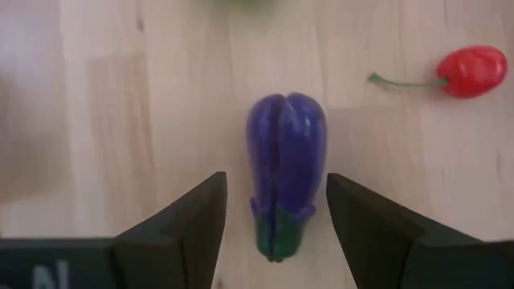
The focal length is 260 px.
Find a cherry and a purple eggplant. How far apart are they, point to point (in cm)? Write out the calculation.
Cherry: at (473, 71), depth ≈ 11.4 cm
Purple eggplant: at (287, 152), depth ≈ 10.5 cm
Difference across the image ≈ 9.1 cm
Depth difference = 11.4 - 10.5 = 0.9 cm
Straight-line distance = √(difference across the image² + depth difference²) = √(9.1² + 0.9²) = 9.1 cm
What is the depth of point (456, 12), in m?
0.136
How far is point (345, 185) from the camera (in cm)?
9.4
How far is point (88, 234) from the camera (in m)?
0.142
